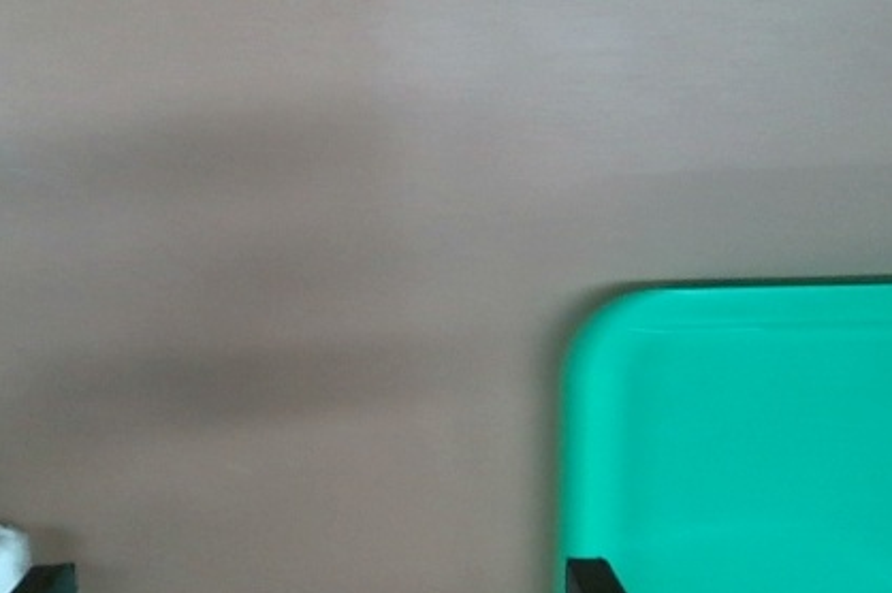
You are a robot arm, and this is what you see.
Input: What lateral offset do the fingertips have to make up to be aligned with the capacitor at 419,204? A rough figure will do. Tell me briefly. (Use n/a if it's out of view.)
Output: n/a
